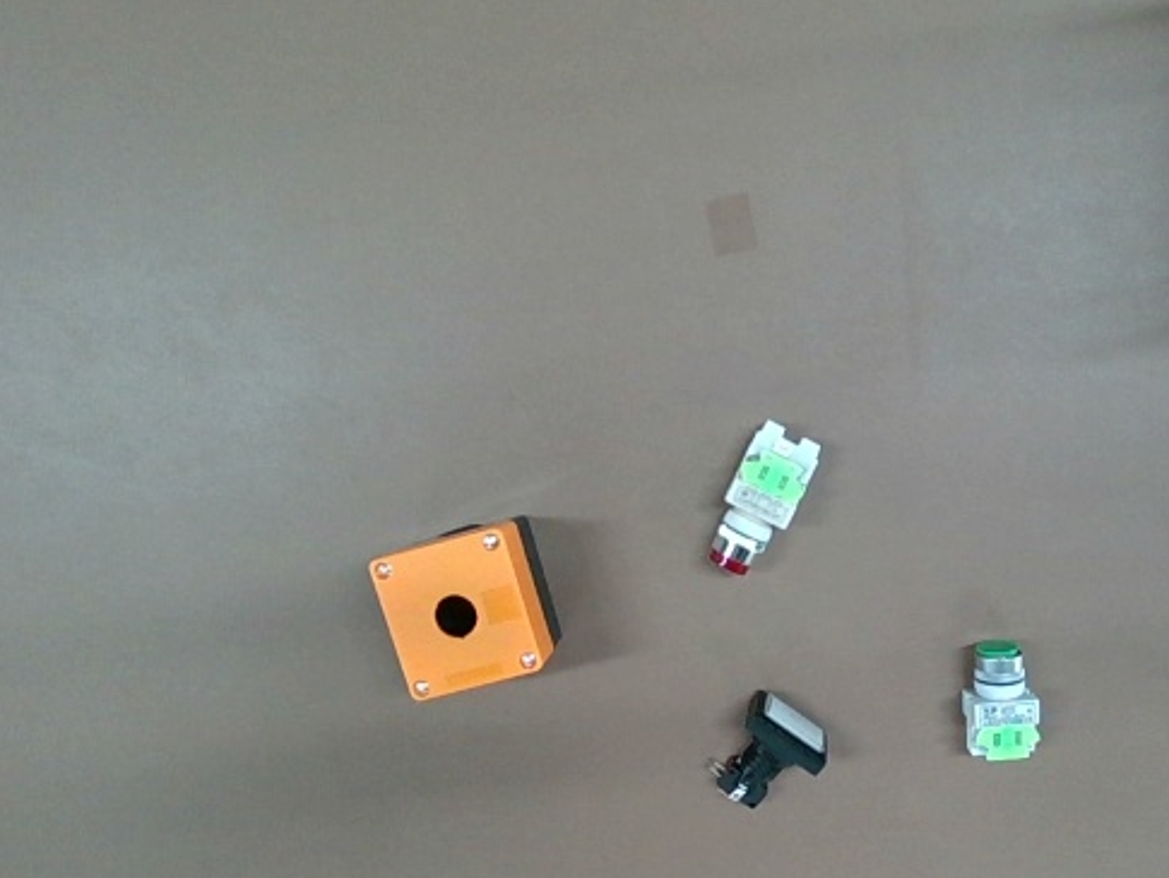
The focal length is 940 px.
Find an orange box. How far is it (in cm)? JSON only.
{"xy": [467, 607], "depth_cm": 48.5}
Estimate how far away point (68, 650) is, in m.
0.54
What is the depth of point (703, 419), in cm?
52.1
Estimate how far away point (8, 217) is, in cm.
50.0
